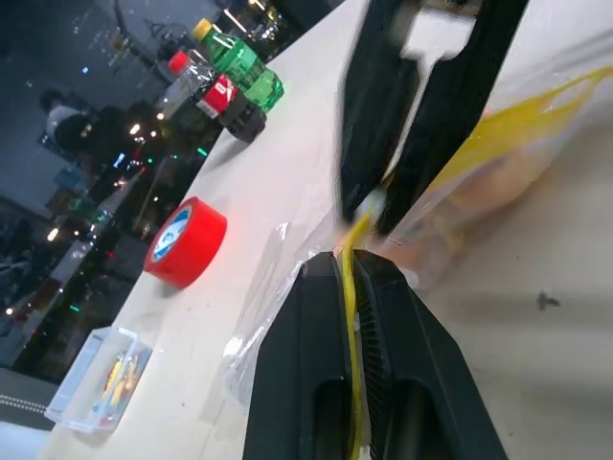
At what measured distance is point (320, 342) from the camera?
0.214ft

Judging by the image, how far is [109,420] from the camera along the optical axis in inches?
15.05

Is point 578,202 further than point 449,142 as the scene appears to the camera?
Yes

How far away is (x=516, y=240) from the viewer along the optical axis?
0.172 metres

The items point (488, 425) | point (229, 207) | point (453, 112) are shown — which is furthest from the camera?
point (229, 207)

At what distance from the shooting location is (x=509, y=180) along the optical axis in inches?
7.14

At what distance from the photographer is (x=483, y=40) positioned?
0.305ft

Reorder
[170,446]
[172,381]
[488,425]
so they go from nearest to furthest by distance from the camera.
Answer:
1. [488,425]
2. [170,446]
3. [172,381]

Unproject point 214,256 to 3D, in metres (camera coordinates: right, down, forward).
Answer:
(-0.110, 0.020, 0.445)

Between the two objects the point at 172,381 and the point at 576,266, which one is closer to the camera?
the point at 576,266

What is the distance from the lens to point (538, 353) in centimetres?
14.2

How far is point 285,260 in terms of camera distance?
30.6cm

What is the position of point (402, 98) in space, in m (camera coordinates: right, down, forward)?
(0.025, -0.037, 0.100)

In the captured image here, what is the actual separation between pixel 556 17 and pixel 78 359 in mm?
582

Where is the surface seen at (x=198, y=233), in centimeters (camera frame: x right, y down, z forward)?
(-12.6, -0.7, 43.7)

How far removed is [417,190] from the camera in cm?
10.5

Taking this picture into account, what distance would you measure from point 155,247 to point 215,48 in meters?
0.304

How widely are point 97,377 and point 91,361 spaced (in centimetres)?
2.1

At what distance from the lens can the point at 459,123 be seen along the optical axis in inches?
3.85

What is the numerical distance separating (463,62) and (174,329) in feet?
1.294

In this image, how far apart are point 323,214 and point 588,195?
7.51 inches

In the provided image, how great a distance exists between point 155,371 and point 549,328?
1.187ft

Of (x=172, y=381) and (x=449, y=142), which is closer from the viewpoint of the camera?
(x=449, y=142)
